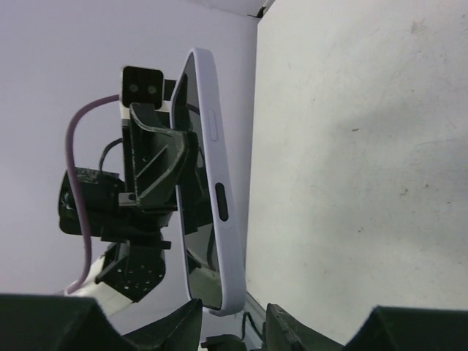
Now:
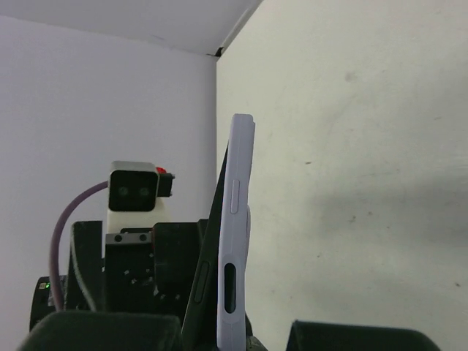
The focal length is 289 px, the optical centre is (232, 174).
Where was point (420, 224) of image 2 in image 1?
out of view
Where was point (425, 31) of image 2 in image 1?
out of view
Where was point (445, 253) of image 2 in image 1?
out of view
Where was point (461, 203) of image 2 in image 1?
out of view
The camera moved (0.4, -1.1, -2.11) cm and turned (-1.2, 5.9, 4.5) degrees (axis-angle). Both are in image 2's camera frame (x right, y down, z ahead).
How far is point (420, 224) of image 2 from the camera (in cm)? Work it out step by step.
In image 1: out of view, so can't triangulate
Depth by eye ≈ 25.8 cm
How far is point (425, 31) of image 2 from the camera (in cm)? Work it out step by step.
In image 1: out of view, so can't triangulate
Depth by eye ≈ 24.2 cm
